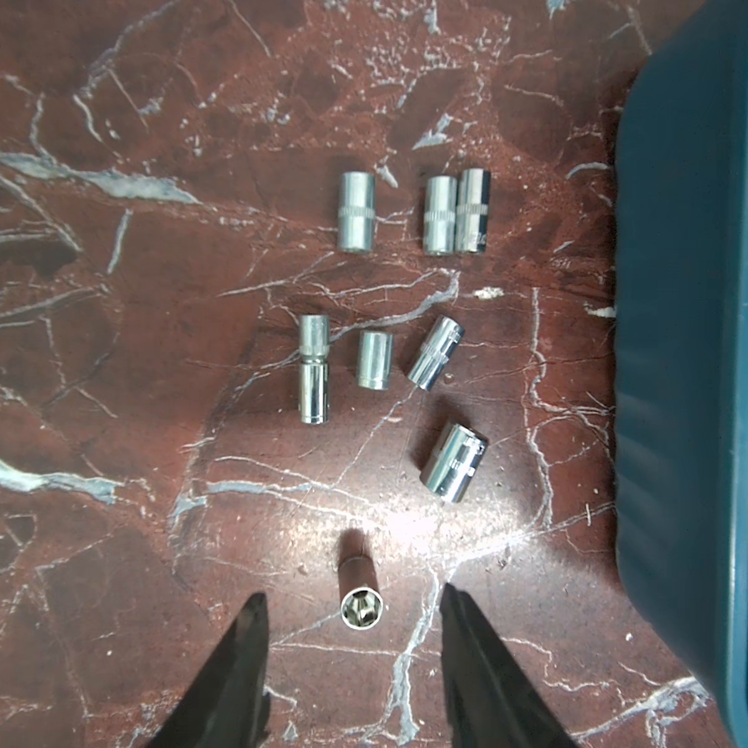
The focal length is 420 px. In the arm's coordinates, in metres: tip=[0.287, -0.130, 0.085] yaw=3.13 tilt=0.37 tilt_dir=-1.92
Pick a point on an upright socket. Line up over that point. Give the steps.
Upright socket: pixel (363, 604)
Where the gripper would land: (334, 486)
Gap right in the picture ≈ 0.009 m
Gap up in the picture ≈ -0.035 m
Picture right, in the arm's axes = (cos(yaw), sin(yaw)) = (cos(3.13), sin(3.13)) = (-1.000, 0.012)
Picture up, in the arm's axes = (-sin(yaw), cos(yaw)) = (-0.012, -1.000)
Move = gap right × picture right + gap up × picture up = 0.009 × (-1.000, 0.012) + (-0.035) × (-0.012, -1.000) = (-0.009, 0.035) m
Target = tip + move = (0.287, -0.130) + (-0.009, 0.035) = (0.278, -0.095) m
Length of the move = √((-0.009)² + 0.035²) = 0.036 m
Lined up to begin with (within 0.02 m)? 0.036 ≥ 0.02, so no
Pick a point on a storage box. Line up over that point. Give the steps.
Storage box: pixel (680, 389)
Where the gripper would land: (334, 486)
Gap right in the picture ≈ 0.100 m
Gap up in the picture ≈ 0.042 m
Picture right, in the arm's axes = (cos(yaw), sin(yaw)) = (cos(3.13), sin(3.13)) = (-1.000, 0.012)
Picture up, in the arm's axes = (-sin(yaw), cos(yaw)) = (-0.012, -1.000)
Move = gap right × picture right + gap up × picture up = 0.100 × (-1.000, 0.012) + 0.042 × (-0.012, -1.000) = (-0.101, -0.041) m
Target = tip + move = (0.287, -0.130) + (-0.101, -0.041) = (0.186, -0.171) m
Length of the move = √((-0.101)² + (-0.041)²) = 0.109 m
Lined up to begin with (within 0.02 m)? 0.109 ≥ 0.02, so no
